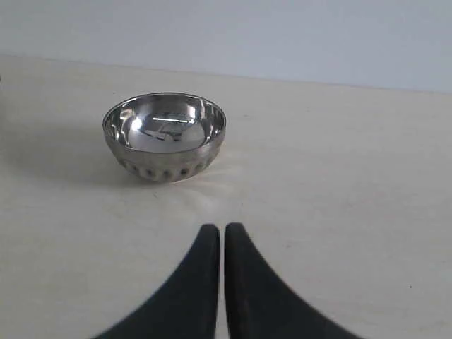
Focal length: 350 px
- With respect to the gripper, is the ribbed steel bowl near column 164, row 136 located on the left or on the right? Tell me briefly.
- Left, no doubt.
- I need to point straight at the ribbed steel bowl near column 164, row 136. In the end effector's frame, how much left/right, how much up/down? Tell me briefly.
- Shift 7.1 centimeters to the left and 5.7 centimeters down.
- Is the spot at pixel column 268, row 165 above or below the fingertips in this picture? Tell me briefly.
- In the picture, the spot at pixel column 268, row 165 is above the fingertips.
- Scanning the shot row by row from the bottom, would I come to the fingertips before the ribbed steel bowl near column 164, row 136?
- Yes.
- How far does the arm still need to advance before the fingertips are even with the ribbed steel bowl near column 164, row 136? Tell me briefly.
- I'd say 30.9 centimeters.
